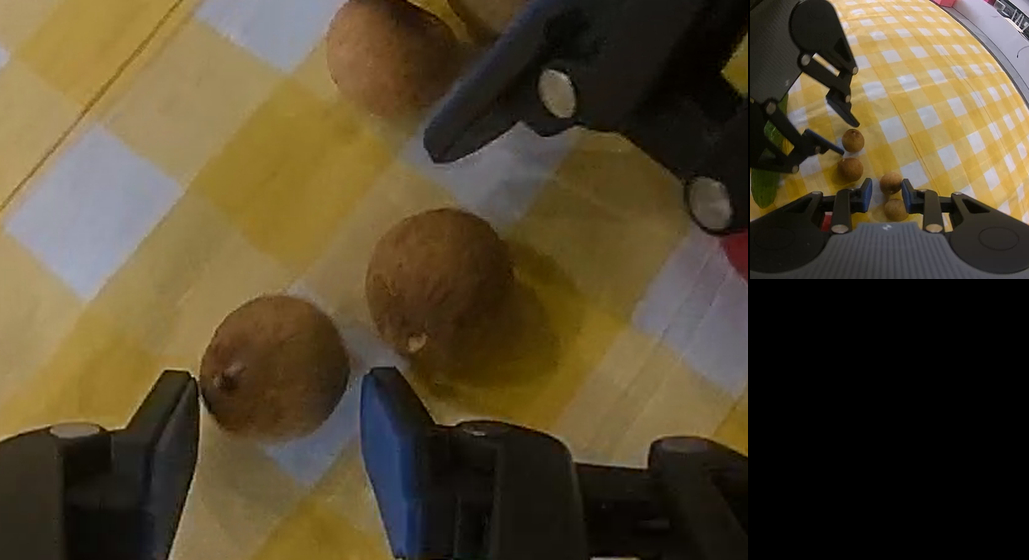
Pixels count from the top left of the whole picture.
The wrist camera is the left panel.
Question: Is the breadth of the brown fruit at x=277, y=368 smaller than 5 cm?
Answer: yes

